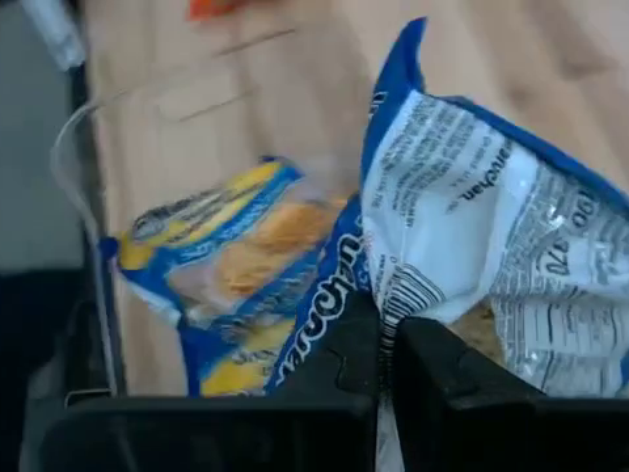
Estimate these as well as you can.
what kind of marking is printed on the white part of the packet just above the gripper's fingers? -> there's a black and white striped barcode printed on it.
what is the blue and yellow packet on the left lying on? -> a light wooden surface
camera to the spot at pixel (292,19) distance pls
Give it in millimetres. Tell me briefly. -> 361 mm.
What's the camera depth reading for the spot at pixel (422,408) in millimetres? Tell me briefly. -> Somewhere near 68 mm.
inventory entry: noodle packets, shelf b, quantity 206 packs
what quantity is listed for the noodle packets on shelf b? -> 206 packs
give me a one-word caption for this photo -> packets
